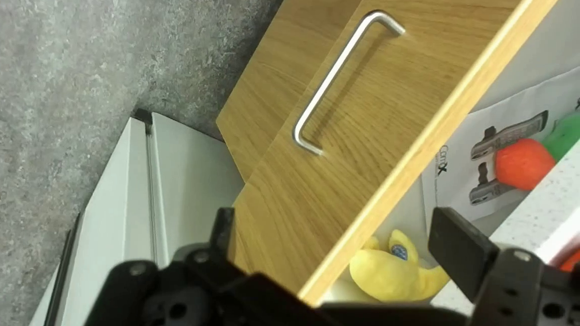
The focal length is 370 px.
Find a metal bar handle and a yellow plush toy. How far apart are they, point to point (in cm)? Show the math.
Metal bar handle: at (327, 81), depth ≈ 26.6 cm
Yellow plush toy: at (389, 275), depth ≈ 37.4 cm
Gap across the image ≈ 18.9 cm
Depth gap = 37.4 − 26.6 = 10.8 cm
Distance = √(gap across the image² + depth gap²) = √(18.9² + 10.8²) = 21.8 cm
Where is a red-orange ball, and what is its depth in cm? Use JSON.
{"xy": [524, 164], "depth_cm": 36.4}
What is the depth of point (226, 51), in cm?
101.6
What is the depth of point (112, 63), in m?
0.956
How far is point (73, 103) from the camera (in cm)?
97.8
